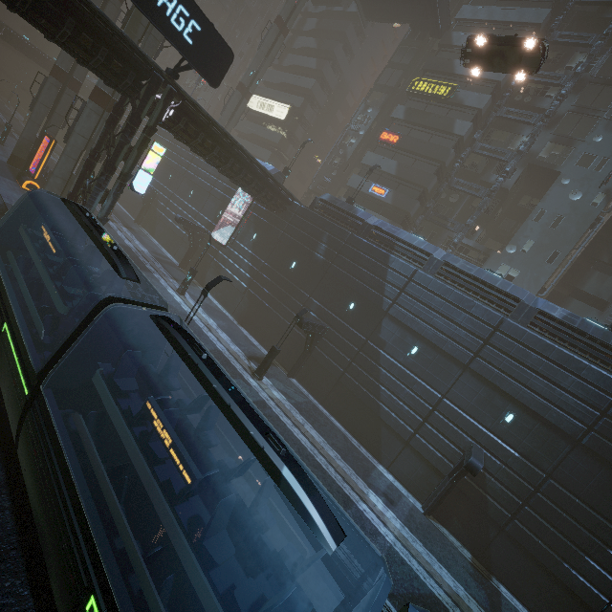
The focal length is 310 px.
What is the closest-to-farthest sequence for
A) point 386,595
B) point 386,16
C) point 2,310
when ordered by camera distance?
1. point 386,595
2. point 2,310
3. point 386,16

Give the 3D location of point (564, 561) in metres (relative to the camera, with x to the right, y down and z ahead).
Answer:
(12.60, 12.46, 14.91)

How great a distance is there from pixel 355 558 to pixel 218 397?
10.2 m

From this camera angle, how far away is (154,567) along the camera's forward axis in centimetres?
624

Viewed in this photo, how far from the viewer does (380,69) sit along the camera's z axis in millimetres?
52281

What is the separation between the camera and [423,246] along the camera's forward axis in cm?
2177

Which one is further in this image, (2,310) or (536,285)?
(536,285)

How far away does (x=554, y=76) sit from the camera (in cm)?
2892

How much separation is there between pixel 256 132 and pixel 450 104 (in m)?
29.4

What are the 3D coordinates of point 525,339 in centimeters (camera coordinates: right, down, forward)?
(1237, 191, 1725)

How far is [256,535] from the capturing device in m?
6.03

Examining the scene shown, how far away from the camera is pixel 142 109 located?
1667cm

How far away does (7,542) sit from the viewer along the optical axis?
724cm

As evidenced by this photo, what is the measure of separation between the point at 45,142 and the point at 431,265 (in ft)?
110

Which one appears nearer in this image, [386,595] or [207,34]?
[386,595]

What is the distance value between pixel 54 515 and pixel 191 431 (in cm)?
294

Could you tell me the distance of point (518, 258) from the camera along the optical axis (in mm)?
29047

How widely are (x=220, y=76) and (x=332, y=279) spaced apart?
14489mm

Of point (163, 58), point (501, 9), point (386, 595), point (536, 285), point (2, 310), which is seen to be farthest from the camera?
point (163, 58)

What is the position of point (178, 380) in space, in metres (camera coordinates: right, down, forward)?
(-3.63, 2.11, 8.71)

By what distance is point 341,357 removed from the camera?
22.4m

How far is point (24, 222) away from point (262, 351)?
1672 cm

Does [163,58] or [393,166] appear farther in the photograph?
[163,58]
